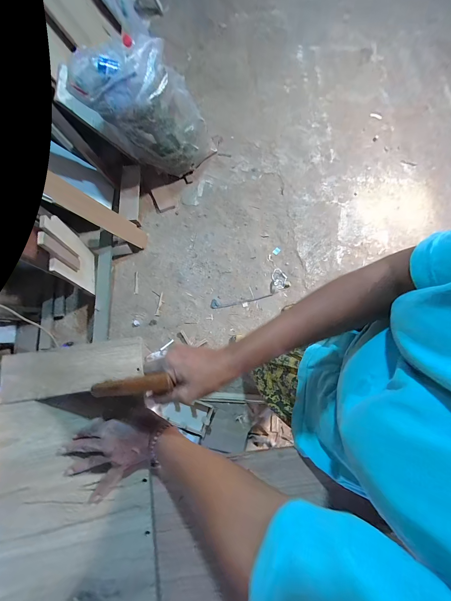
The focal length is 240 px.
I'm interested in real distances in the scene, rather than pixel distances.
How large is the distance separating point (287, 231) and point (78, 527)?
132.9cm

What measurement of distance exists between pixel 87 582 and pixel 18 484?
0.529 feet

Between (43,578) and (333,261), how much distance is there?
1.379 meters

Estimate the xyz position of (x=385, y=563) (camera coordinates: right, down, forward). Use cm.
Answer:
(9.5, 15.7, 14.4)

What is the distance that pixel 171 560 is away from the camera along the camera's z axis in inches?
13.45

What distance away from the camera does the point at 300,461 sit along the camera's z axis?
0.380 metres

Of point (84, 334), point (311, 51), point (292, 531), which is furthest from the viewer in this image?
point (311, 51)

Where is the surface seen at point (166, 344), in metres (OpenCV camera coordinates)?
(-0.287, 0.215, 1.179)

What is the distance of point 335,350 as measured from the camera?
1.203 feet

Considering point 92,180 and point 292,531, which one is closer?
point 292,531

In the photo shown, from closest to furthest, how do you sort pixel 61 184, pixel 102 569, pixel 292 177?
pixel 102 569 → pixel 61 184 → pixel 292 177

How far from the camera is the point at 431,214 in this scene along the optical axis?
137.0cm

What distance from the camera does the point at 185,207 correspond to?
4.522 ft

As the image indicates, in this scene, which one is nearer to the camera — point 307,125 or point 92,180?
point 92,180

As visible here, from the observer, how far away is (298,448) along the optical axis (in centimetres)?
38.1

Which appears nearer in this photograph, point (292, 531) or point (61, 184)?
point (292, 531)

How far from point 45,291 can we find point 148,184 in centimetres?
85.0

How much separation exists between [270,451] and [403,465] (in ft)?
0.866

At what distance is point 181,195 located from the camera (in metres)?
1.403

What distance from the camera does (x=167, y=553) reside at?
34.4 cm

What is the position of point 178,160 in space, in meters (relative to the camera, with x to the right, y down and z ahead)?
(-0.251, -0.749, 1.294)

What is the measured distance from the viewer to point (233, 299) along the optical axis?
1230 millimetres

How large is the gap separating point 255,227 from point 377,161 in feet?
2.802
